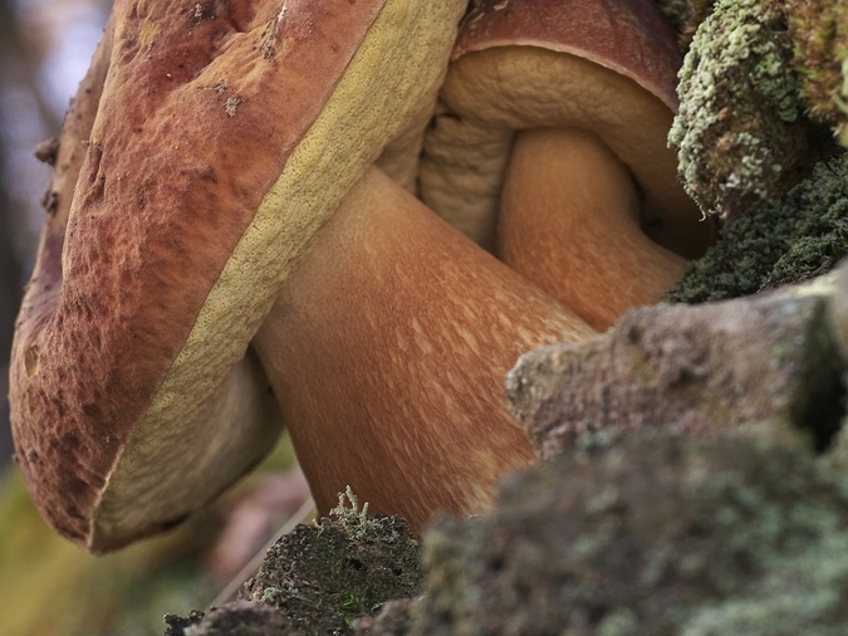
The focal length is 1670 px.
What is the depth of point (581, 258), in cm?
32.6
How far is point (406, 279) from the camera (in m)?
0.312
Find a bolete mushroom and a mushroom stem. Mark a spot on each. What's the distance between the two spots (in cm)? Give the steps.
Bolete mushroom: pixel (261, 216), depth ~ 27.6 cm
Mushroom stem: pixel (405, 357), depth ~ 30.9 cm
Offset across the image ~ 3.7 cm
Depth offset = 30.9 - 27.6 = 3.3 cm
Total distance = sqrt(offset across the image**2 + depth offset**2) = sqrt(3.7**2 + 3.3**2) = 5.0 cm
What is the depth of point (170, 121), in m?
0.278
